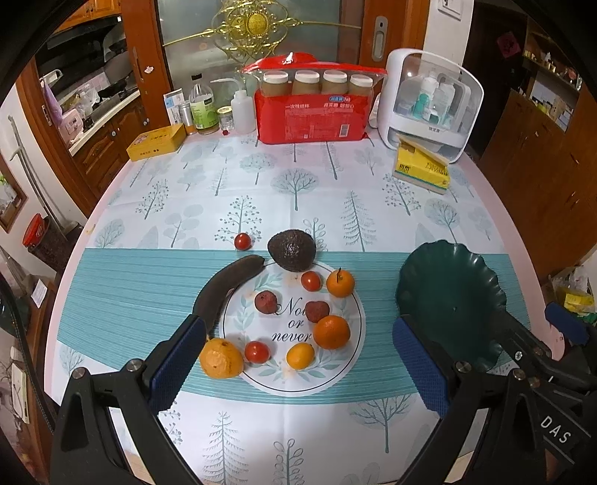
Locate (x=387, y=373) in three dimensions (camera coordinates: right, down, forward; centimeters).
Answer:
(12.1, 16.2, 25.9)

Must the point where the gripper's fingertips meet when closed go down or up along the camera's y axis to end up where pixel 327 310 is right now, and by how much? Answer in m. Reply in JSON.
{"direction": "down", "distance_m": 0.041}

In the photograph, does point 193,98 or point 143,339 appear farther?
point 193,98

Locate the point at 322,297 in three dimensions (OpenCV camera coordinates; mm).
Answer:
(37, 63, 322)

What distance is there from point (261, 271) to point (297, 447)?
0.26 metres

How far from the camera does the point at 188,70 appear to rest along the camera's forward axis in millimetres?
489

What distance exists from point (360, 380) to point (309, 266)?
0.18 m

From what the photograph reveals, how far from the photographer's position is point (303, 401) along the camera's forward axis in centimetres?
24.3

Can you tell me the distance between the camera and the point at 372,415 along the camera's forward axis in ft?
0.75

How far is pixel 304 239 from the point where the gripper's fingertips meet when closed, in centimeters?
18.8

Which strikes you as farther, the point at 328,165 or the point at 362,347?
the point at 328,165

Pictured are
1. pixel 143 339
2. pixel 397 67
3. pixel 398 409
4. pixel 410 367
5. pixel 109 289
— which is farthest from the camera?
pixel 397 67

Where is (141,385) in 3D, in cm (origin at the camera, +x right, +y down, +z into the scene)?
(-5.6, 4.8, 5.8)

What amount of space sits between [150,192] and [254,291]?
0.37 metres

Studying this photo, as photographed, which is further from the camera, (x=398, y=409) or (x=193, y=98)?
(x=193, y=98)

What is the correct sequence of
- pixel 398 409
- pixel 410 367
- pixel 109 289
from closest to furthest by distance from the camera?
pixel 410 367 < pixel 398 409 < pixel 109 289

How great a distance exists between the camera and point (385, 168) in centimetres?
48.9

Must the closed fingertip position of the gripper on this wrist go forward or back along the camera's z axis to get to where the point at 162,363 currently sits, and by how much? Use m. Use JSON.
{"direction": "back", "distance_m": 0.061}

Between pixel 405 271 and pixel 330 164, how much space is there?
30.2cm

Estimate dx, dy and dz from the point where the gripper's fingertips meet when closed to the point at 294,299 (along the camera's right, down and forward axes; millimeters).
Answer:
(-3, 31, 191)

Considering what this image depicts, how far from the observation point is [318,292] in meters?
0.33

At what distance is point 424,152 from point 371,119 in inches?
11.01

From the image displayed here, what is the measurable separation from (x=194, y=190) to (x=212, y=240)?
0.509 ft

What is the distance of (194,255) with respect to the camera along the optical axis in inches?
14.13

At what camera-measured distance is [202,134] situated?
58.8cm

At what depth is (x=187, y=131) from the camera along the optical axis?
1.929ft

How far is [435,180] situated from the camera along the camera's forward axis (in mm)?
425
